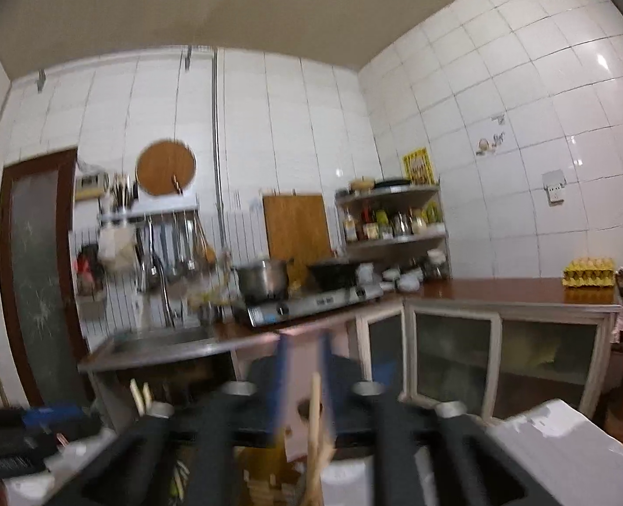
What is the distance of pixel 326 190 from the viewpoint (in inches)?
74.41

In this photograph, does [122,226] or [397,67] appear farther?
[397,67]

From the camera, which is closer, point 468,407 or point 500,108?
point 468,407

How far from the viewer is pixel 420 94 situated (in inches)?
65.61

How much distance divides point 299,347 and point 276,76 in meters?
1.927

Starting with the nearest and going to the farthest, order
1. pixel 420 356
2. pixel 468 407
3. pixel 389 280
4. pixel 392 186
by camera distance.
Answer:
pixel 468 407 → pixel 420 356 → pixel 392 186 → pixel 389 280

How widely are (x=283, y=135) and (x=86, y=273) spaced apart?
1517 millimetres

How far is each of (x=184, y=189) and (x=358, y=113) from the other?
1.609 meters

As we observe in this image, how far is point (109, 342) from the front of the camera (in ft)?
3.116

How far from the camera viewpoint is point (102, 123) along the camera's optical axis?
1171mm

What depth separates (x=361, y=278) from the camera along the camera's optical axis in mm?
1595

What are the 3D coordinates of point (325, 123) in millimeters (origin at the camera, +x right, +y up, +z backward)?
(118, 1021, -1954)

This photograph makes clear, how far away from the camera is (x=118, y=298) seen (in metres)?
1.196

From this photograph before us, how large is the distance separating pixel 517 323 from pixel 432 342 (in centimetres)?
50.4

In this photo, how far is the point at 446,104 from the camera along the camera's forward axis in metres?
1.495

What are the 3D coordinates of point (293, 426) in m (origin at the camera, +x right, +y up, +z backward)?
(-0.079, -0.809, -1.075)

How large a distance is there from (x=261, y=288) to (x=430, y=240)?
123.6 centimetres

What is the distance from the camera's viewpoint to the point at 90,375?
0.647 metres

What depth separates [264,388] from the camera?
0.078 meters

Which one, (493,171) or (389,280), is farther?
(389,280)

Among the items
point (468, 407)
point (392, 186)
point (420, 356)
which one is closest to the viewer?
point (468, 407)

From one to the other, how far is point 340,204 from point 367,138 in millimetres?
742

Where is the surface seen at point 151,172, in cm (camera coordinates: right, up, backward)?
(-91.2, 47.3, -130.8)
